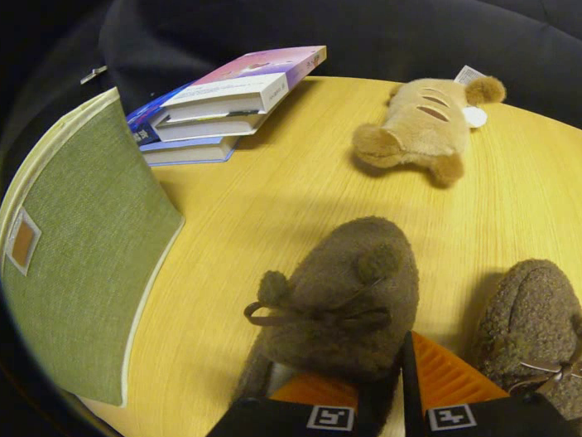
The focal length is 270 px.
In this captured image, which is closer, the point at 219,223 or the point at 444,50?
the point at 219,223

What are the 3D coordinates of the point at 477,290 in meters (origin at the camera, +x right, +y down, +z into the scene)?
(0.138, 0.065, 0.165)

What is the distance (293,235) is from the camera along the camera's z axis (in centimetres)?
24.3

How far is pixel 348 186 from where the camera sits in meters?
0.268

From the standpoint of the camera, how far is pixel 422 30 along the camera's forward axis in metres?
0.379

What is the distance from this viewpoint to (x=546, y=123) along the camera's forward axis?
297mm

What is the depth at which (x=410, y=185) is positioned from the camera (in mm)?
251

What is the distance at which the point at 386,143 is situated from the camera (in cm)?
23.5

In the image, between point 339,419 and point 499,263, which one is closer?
point 339,419

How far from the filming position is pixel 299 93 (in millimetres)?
477

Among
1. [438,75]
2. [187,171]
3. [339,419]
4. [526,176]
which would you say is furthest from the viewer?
[438,75]

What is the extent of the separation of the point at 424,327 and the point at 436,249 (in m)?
0.078

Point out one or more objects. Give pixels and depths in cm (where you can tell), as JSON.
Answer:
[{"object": "round wooden table", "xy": [252, 192], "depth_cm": 30.0}, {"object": "tan plush toy", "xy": [426, 125], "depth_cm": 22.7}, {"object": "green fabric storage box", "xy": [87, 250]}]

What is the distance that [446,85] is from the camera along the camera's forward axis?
0.912 feet

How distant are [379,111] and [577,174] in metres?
0.314

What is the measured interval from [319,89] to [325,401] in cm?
53.0

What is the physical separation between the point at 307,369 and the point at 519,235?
22.5cm

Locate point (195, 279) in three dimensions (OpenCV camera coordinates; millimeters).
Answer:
(-96, 62, 246)
